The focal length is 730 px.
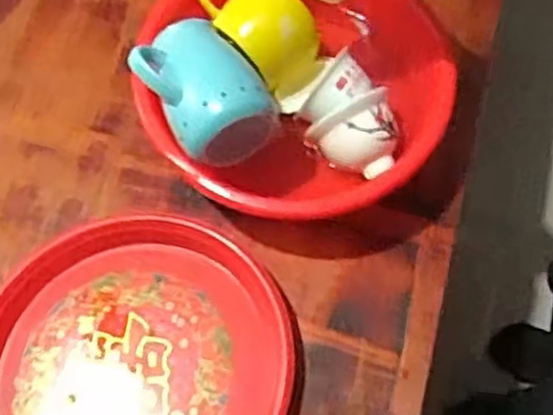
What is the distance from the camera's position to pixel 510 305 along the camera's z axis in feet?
5.990

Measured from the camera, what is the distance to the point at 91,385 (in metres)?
0.628

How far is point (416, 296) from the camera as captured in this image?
0.645m

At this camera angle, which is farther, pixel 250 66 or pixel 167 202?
pixel 167 202

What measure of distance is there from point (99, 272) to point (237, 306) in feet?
0.407

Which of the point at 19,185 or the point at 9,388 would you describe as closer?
the point at 9,388

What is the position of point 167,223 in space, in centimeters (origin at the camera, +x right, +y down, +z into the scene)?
(-9.3, 1.2, 65.6)

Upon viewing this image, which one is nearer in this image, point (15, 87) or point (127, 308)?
point (127, 308)

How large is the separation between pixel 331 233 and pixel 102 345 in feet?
0.716

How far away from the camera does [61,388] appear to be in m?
0.628

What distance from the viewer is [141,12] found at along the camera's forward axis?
774mm

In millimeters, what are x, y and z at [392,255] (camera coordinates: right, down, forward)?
(106, 43, 664)

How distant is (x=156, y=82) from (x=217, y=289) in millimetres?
188

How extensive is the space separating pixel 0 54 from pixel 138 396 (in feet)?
1.228

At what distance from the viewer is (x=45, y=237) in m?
0.685

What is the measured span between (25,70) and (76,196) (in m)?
0.150

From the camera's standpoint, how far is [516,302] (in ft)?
5.995

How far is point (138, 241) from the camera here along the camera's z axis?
0.665m

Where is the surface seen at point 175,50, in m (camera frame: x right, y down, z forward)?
(-0.082, -0.129, 0.596)

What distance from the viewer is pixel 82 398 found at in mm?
625

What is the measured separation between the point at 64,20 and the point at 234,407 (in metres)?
0.429
